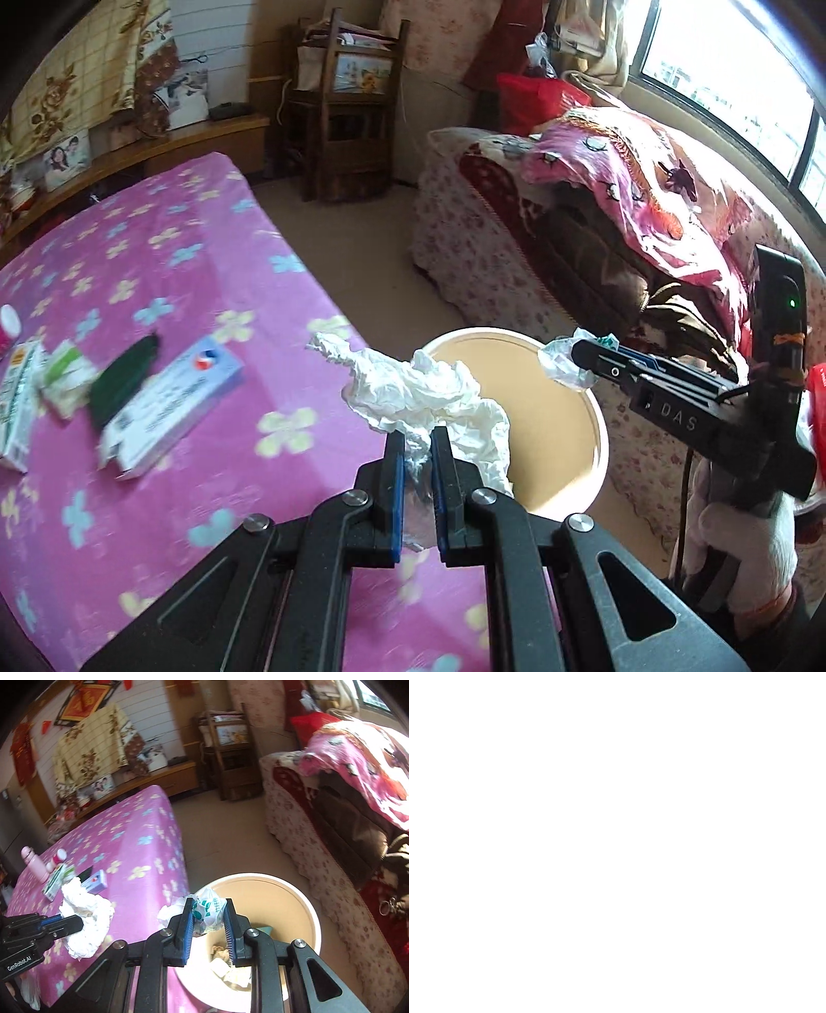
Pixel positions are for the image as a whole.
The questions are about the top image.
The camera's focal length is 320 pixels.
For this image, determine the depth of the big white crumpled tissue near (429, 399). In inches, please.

4.9 in

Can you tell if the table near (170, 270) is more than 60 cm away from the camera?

no

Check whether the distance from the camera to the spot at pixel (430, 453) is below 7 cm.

no

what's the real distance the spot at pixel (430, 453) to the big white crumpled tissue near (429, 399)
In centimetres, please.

2.2 cm

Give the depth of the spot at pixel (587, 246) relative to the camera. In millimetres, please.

489 mm

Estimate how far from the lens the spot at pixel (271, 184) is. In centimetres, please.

132.8 cm

